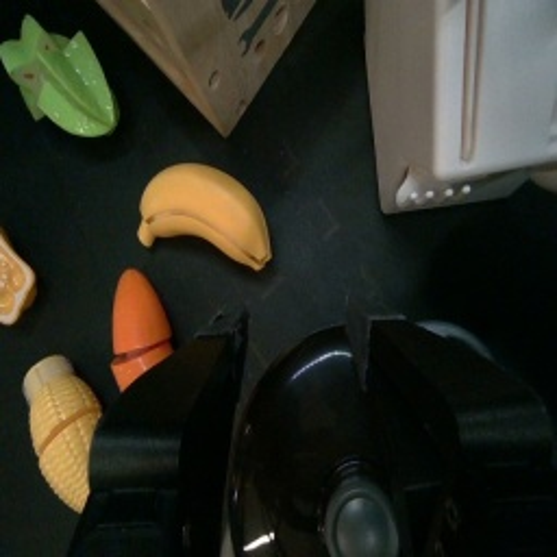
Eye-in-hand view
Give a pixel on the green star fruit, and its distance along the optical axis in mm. (x=57, y=79), 219 mm
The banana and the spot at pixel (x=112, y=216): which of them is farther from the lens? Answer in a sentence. The spot at pixel (x=112, y=216) is the farther one.
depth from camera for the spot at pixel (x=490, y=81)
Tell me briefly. Approximately 100 mm.
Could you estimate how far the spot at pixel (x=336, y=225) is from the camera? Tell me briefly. 208 mm.
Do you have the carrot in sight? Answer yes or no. Yes.
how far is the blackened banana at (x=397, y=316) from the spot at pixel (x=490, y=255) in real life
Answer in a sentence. I can't tell, because I don't see any blackened banana.
